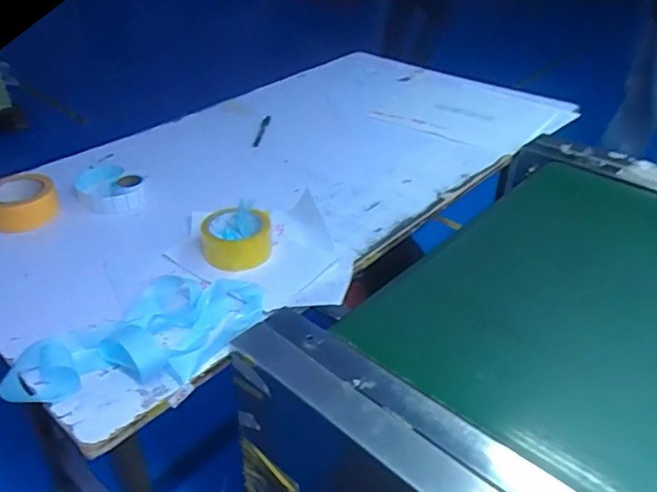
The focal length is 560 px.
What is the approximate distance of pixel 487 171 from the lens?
105.2cm

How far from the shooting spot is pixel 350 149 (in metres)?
1.13

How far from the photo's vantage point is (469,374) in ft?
2.70

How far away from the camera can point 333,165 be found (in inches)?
43.51

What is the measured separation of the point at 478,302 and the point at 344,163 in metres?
0.41

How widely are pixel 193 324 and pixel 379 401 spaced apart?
0.25 meters

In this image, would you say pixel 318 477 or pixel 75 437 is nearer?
pixel 75 437

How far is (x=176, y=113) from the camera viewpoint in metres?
1.27

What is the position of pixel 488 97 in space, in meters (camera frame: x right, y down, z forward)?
(0.384, -0.357, 1.370)

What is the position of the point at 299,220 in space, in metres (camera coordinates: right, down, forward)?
(-0.047, -0.041, 0.915)

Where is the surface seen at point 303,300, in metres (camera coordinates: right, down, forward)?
(-0.032, 0.068, 0.703)

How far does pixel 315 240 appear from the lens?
86.3 cm

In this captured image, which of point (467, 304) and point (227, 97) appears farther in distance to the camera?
point (227, 97)

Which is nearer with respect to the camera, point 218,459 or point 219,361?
point 219,361

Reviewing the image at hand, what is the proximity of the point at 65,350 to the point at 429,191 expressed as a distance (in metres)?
0.64

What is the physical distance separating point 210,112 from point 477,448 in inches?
40.39

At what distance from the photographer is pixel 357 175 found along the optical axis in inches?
40.70

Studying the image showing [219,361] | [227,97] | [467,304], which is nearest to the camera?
[219,361]

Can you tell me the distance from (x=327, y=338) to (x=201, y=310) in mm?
166

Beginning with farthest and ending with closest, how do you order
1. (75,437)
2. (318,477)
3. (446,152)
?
1. (446,152)
2. (318,477)
3. (75,437)

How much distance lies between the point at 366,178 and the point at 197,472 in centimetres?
94.4

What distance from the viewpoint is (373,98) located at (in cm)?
126.6

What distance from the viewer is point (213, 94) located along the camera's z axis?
4.090 feet
